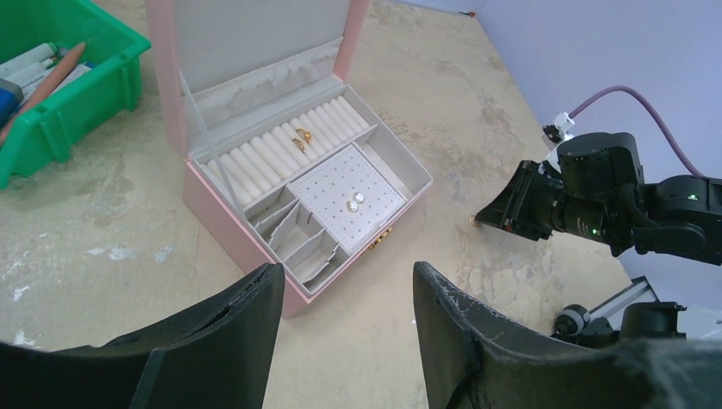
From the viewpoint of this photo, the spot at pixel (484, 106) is 29 in away.
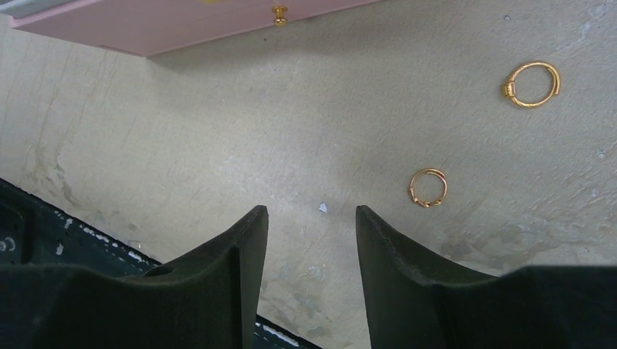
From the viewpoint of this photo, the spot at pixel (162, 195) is 9 in away.
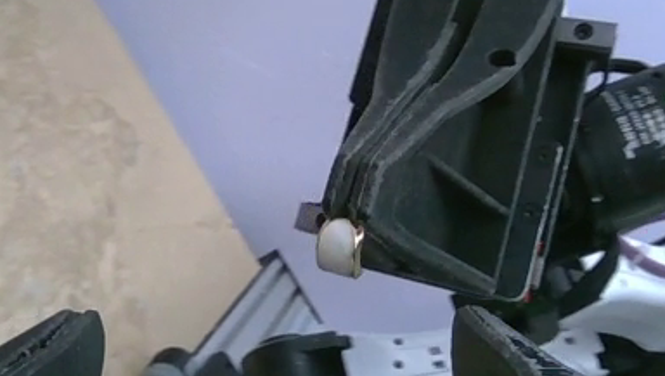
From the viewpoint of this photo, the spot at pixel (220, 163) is 32 in away.
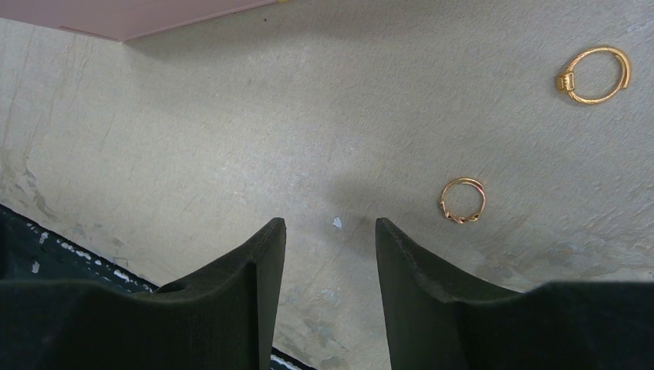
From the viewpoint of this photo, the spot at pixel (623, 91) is 5 in away.
